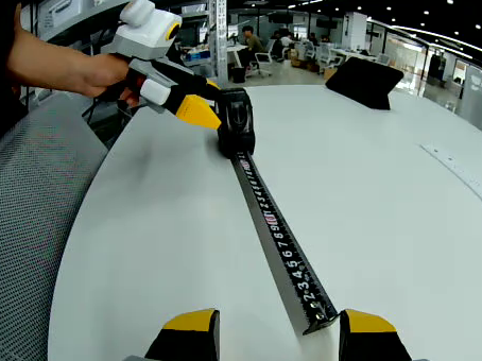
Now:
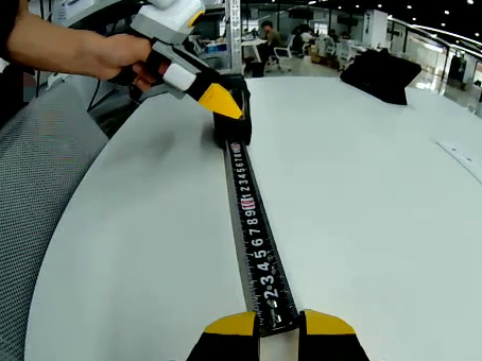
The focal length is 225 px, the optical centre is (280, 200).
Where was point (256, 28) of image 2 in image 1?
[235, 33]
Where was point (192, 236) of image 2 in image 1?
[216, 240]
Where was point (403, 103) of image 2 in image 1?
[387, 108]
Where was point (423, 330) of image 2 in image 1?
[422, 306]
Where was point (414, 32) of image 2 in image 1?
[393, 33]
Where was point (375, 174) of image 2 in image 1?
[368, 178]
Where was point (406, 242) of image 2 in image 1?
[400, 235]
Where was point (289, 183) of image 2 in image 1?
[294, 189]
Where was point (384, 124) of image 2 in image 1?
[371, 130]
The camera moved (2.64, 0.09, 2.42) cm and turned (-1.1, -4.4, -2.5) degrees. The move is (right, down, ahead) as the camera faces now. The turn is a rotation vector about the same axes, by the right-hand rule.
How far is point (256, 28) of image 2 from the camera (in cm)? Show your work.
In image 1: (235, 33)
Lens distortion: too large to triangulate
Estimated depth ~ 454.3 cm
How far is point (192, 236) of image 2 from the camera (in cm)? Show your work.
In image 1: (216, 240)
Lens distortion: too large to triangulate
Estimated depth ~ 16.5 cm
